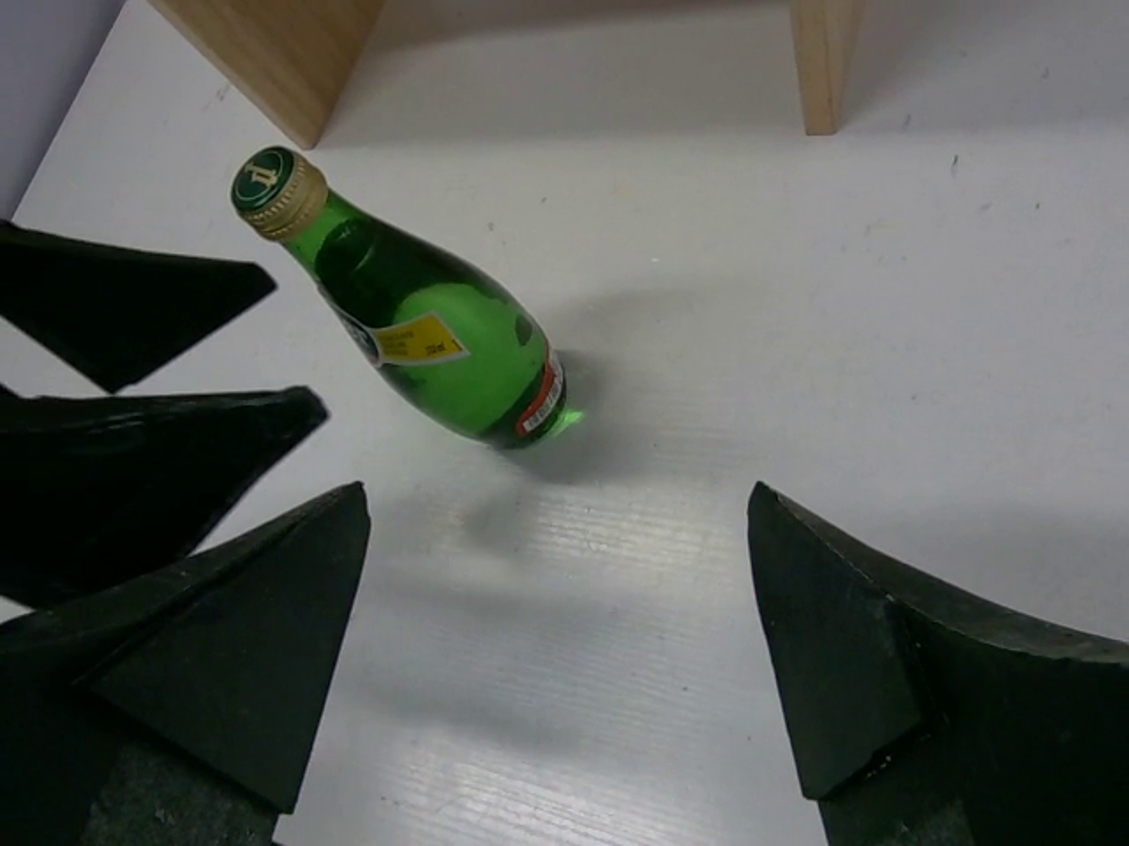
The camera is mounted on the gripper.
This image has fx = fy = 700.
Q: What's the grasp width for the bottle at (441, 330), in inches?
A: Roughly 2 inches.
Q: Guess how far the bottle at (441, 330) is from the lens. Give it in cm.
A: About 27 centimeters.
